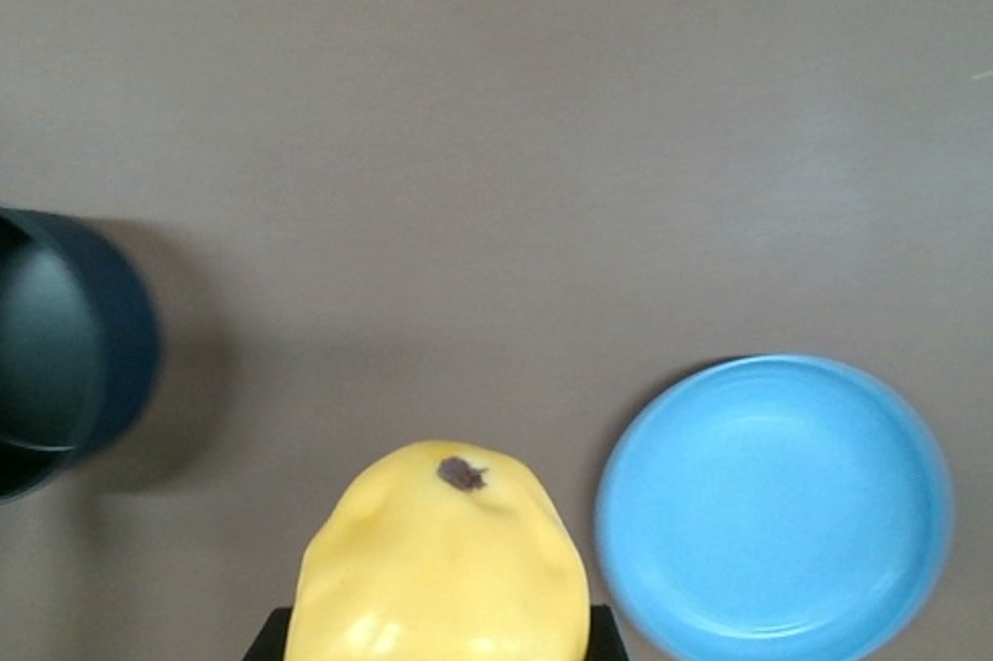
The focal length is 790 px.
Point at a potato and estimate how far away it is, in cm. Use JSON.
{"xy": [431, 645], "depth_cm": 12.2}
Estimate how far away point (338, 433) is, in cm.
48.9
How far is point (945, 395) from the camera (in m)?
0.460
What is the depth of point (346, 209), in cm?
47.2
